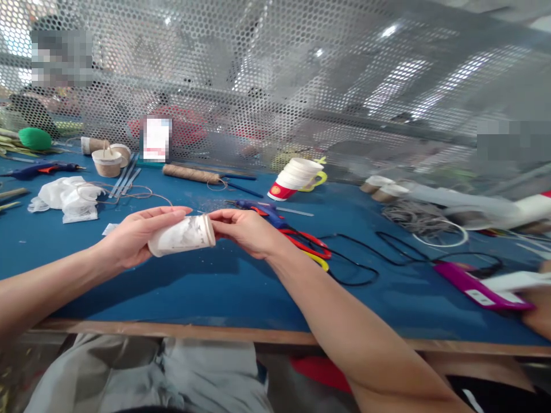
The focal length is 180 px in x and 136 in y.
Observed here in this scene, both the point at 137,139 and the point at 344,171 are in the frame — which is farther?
the point at 344,171

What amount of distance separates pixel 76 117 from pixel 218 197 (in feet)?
1.680

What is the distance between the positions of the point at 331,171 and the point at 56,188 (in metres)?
0.972

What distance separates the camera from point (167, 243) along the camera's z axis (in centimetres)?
18.1

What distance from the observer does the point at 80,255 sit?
116 mm

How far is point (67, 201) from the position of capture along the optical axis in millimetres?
197

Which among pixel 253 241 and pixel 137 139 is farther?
pixel 137 139

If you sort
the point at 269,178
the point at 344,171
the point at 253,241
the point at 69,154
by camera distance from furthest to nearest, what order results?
the point at 344,171 → the point at 269,178 → the point at 69,154 → the point at 253,241

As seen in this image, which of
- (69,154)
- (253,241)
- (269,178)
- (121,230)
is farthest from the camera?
(269,178)

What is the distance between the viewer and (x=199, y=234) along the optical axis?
0.194 m

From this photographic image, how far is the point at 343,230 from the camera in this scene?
1.832 feet

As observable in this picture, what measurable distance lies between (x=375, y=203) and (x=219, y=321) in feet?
2.372

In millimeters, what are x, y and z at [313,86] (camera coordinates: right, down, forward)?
(376, -1781, 2457)

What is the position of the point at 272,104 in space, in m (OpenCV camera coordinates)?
(-0.038, -1.576, 2.353)

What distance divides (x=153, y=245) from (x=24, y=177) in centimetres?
39.3

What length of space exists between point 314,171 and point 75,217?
1.748 ft

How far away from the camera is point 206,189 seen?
0.466 m

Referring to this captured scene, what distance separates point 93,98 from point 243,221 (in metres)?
0.570

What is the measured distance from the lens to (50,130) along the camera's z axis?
30.4 cm

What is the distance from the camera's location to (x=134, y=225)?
6.04 inches

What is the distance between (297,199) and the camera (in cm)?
64.2

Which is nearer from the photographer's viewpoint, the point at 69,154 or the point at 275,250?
the point at 275,250

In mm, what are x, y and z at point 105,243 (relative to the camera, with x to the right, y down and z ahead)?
(-158, 52, 133)
